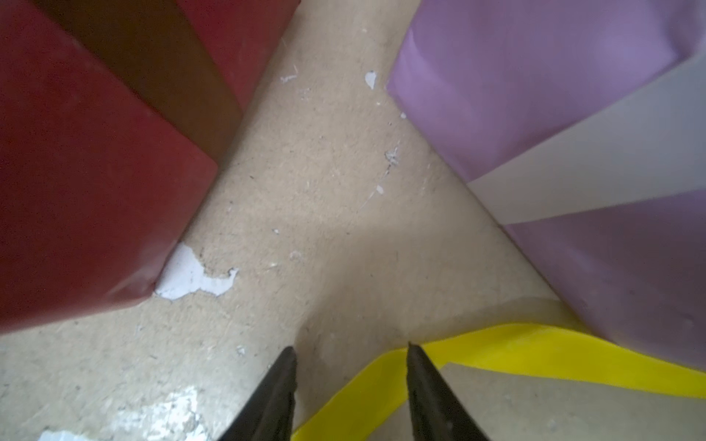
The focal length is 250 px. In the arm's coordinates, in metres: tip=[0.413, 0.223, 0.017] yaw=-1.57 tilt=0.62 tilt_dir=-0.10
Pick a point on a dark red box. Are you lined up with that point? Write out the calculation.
Dark red box: at (76, 190)
Going straight down, the gripper lands at: (352, 355)
Gap right in the picture ≈ -0.061 m
Gap up in the picture ≈ 0.048 m
Picture right, in the arm's axes = (cos(yaw), sin(yaw)) = (cos(-1.57), sin(-1.57)) = (0.001, -1.000)
Picture up, in the arm's axes = (-sin(yaw), cos(yaw)) = (1.000, 0.001)
Move = gap right × picture right + gap up × picture up = -0.061 × (0.001, -1.000) + 0.048 × (1.000, 0.001) = (0.048, 0.061) m
New position = tip + move = (0.413, 0.223) + (0.048, 0.061) = (0.461, 0.284) m
Length of the move = √(0.048² + 0.061²) = 0.078 m
Lined up (within 0.02 m)? 0.078 ≥ 0.02, so no
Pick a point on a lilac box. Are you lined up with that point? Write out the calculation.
Lilac box: at (535, 95)
Going straight down, the gripper lands at: (352, 355)
Gap right in the picture ≈ 0.042 m
Gap up in the picture ≈ 0.074 m
Picture right, in the arm's axes = (cos(yaw), sin(yaw)) = (cos(-1.57), sin(-1.57)) = (0.001, -1.000)
Picture up, in the arm's axes = (-sin(yaw), cos(yaw)) = (1.000, 0.001)
Move = gap right × picture right + gap up × picture up = 0.042 × (0.001, -1.000) + 0.074 × (1.000, 0.001) = (0.074, -0.042) m
New position = tip + move = (0.413, 0.223) + (0.074, -0.042) = (0.487, 0.181) m
Length of the move = √(0.074² + (-0.042)²) = 0.085 m
Lined up (within 0.02 m)? 0.085 ≥ 0.02, so no
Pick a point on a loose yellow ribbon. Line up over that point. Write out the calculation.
Loose yellow ribbon: at (535, 349)
Going straight down, the gripper lands at: (352, 355)
Gap right in the picture ≈ 0.073 m
Gap up in the picture ≈ 0.003 m
Picture right, in the arm's axes = (cos(yaw), sin(yaw)) = (cos(-1.57), sin(-1.57)) = (0.001, -1.000)
Picture up, in the arm's axes = (-sin(yaw), cos(yaw)) = (1.000, 0.001)
Move = gap right × picture right + gap up × picture up = 0.073 × (0.001, -1.000) + 0.003 × (1.000, 0.001) = (0.003, -0.073) m
New position = tip + move = (0.413, 0.223) + (0.003, -0.073) = (0.416, 0.150) m
Length of the move = √(0.003² + (-0.073)²) = 0.073 m
Lined up already (within 0.02 m)? 0.073 ≥ 0.02, so no
